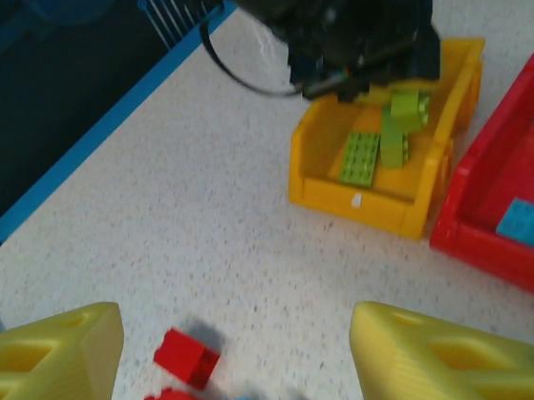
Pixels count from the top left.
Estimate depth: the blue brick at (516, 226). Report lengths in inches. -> ~10.4 inches
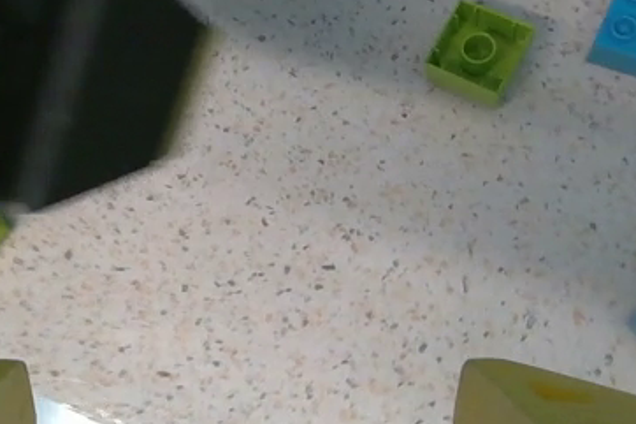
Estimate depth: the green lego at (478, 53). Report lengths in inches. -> ~10.8 inches
